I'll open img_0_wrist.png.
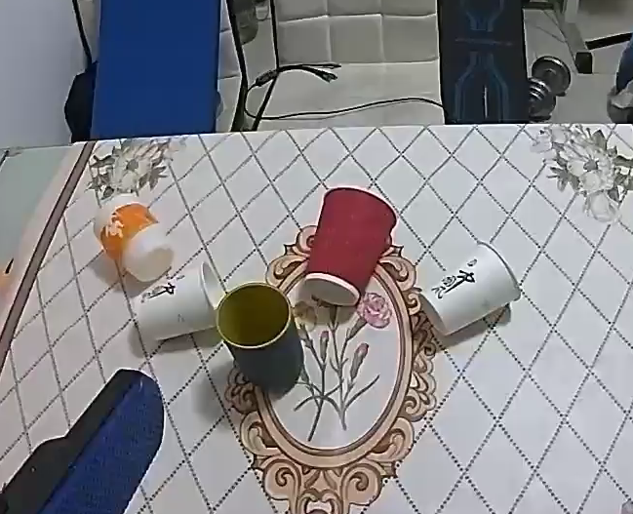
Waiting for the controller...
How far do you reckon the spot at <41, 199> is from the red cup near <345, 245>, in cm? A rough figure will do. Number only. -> 50
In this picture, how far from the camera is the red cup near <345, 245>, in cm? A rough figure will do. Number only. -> 63
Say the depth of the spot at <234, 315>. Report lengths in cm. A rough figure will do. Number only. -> 57
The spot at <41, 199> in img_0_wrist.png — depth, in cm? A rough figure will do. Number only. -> 84
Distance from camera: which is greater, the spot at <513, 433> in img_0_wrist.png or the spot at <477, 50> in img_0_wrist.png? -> spot at <477, 50> in img_0_wrist.png
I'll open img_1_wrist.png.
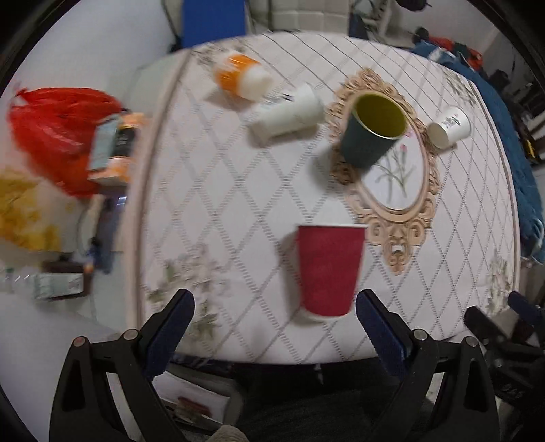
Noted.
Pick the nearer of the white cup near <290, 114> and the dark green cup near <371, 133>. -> dark green cup
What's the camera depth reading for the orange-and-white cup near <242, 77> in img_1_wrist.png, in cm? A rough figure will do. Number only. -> 26
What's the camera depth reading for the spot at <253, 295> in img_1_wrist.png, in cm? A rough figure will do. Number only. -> 28
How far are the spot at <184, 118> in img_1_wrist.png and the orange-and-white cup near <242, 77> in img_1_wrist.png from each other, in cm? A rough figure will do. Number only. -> 14
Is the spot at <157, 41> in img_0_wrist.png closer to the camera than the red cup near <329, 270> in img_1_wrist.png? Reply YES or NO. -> NO
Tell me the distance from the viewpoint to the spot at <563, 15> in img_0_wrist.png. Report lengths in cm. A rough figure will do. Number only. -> 212
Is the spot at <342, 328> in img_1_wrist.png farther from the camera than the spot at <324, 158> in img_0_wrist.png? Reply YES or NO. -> NO
